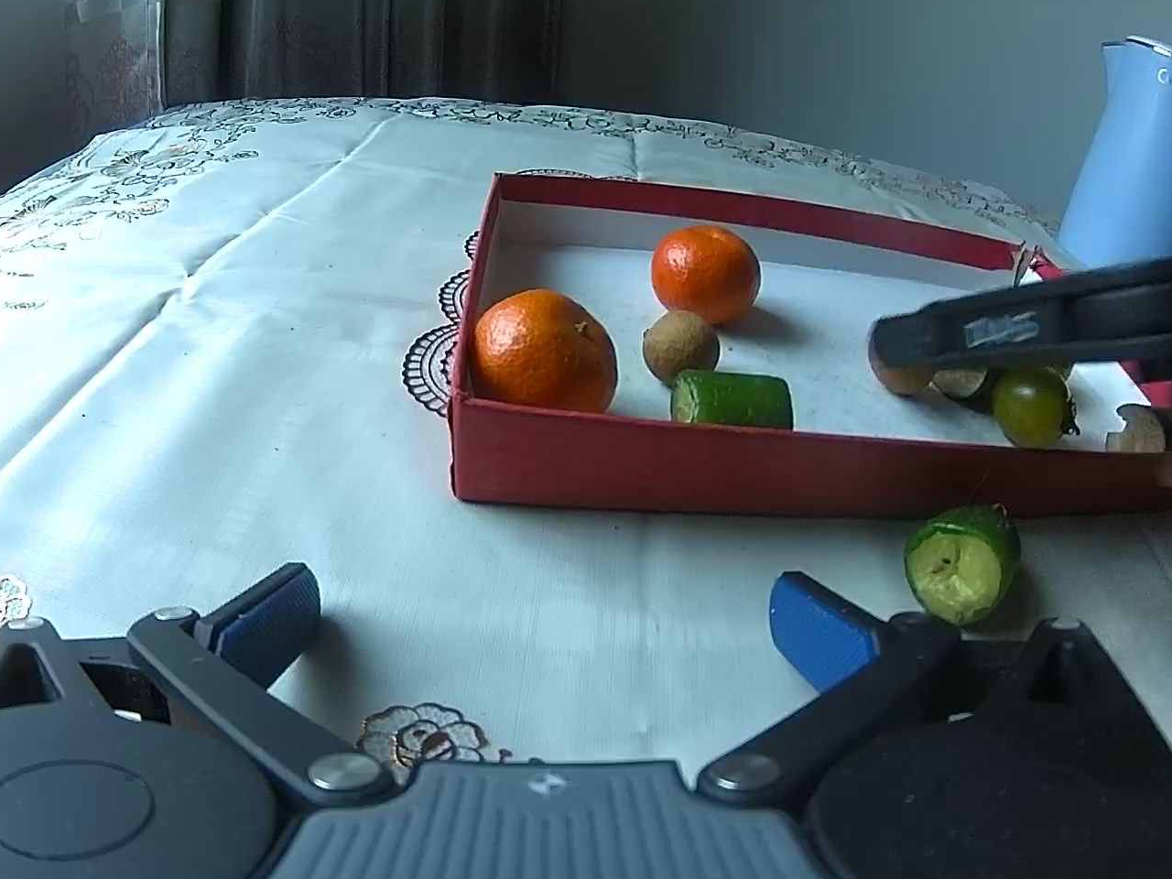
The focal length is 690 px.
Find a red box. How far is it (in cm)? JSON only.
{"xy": [592, 233], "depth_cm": 32.5}
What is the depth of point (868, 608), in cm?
16.2
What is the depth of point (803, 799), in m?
0.059
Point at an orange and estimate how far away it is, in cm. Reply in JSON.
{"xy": [542, 352], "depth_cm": 18.3}
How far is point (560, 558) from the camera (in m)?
0.171
